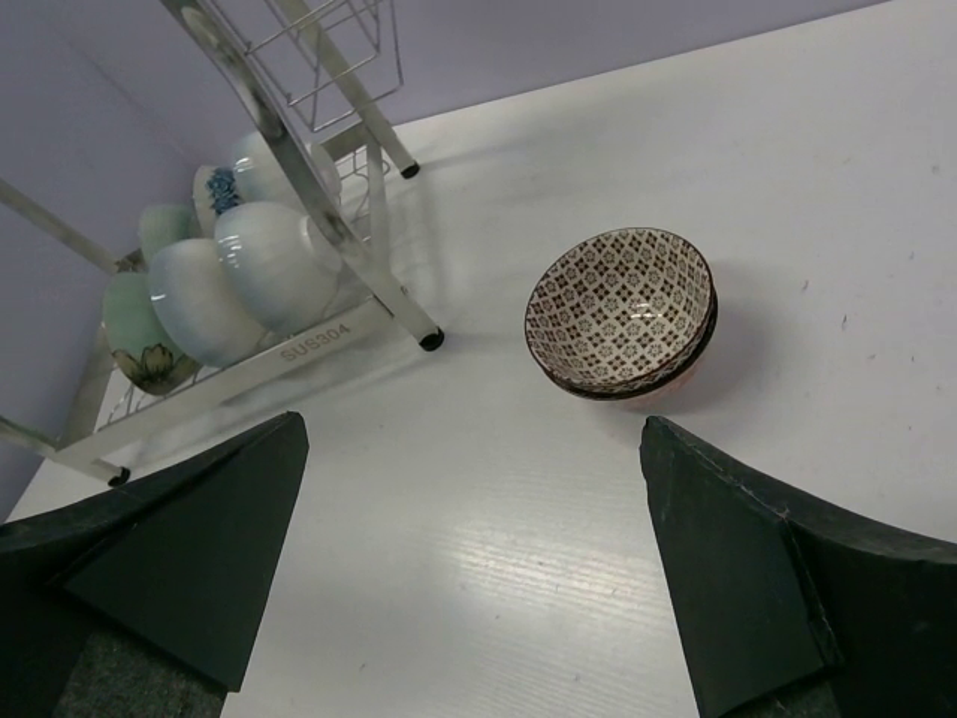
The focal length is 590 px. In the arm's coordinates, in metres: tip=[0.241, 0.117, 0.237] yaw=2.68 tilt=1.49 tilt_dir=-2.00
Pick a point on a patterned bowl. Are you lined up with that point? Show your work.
Patterned bowl: at (619, 310)
Spot straight below the gripper: (676, 612)
Error right in the image ≈ 0.001 m
Error up in the image ≈ 0.191 m
Image right, in the arm's axes = (cos(yaw), sin(yaw)) = (cos(2.68), sin(2.68)) = (-0.895, 0.445)
Image up, in the arm's axes = (-sin(yaw), cos(yaw)) = (-0.445, -0.895)
Move = error right × image right + error up × image up = 0.001 × (-0.895, 0.445) + 0.191 × (-0.445, -0.895) = (-0.086, -0.171) m
New position = tip + move = (0.241, 0.117) + (-0.086, -0.171) = (0.155, -0.054) m
Distance to move = √((-0.086)² + (-0.171)²) = 0.191 m
Lined up (within 0.02 m)? 0.191 ≥ 0.02, so no
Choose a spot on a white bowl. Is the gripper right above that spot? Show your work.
White bowl: at (198, 305)
Spot straight below the gripper: (676, 612)
Error right in the image ≈ -0.320 m
Error up in the image ≈ 0.241 m
Image right, in the arm's axes = (cos(yaw), sin(yaw)) = (cos(2.68), sin(2.68)) = (-0.895, 0.445)
Image up, in the arm's axes = (-sin(yaw), cos(yaw)) = (-0.445, -0.895)
Move = error right × image right + error up × image up = -0.320 × (-0.895, 0.445) + 0.241 × (-0.445, -0.895) = (0.179, -0.358) m
New position = tip + move = (0.241, 0.117) + (0.179, -0.358) = (0.420, -0.241) m
Distance to move = √(0.179² + (-0.358)²) = 0.400 m
Lined up (within 0.02 m)? 0.400 ≥ 0.02, so no
